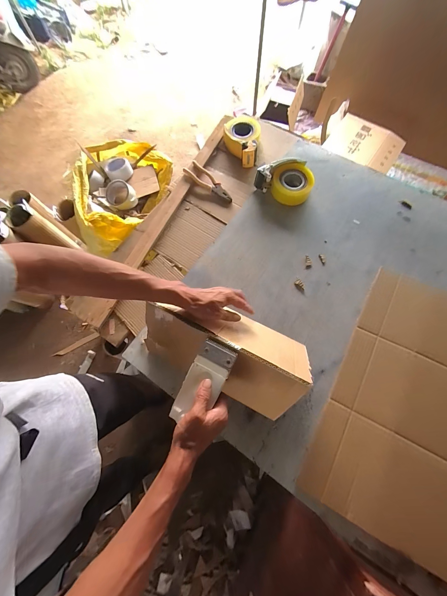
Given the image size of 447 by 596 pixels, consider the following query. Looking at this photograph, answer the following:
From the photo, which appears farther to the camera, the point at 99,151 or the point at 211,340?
the point at 99,151

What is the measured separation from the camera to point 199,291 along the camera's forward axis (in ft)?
1.532

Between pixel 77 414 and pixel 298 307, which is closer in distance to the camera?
pixel 77 414

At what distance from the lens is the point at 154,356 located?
0.598 metres

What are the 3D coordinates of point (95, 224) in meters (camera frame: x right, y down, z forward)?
(-0.415, -0.238, 0.777)

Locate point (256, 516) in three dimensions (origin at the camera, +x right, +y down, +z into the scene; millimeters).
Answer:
(146, 978, 1071)

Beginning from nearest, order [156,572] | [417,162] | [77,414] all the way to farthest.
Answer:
[77,414] < [156,572] < [417,162]

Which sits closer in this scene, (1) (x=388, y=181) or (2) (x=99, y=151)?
(1) (x=388, y=181)

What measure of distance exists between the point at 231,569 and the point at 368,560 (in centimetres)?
84.7

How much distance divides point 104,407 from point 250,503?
38.07 inches

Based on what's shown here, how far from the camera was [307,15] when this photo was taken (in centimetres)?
147.6

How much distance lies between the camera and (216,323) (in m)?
0.493

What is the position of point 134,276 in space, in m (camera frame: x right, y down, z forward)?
(-0.150, -0.037, 0.402)

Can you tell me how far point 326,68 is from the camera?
65.87 inches

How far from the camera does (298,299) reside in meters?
0.650

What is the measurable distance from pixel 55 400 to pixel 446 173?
7.902 ft

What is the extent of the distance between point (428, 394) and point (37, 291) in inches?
31.42

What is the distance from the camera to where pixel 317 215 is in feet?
2.410

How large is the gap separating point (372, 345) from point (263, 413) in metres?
0.321

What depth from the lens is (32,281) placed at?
0.328 metres

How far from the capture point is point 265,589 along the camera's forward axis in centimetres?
66.4

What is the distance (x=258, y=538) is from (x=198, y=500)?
0.294m

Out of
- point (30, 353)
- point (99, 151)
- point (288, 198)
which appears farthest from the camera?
point (30, 353)
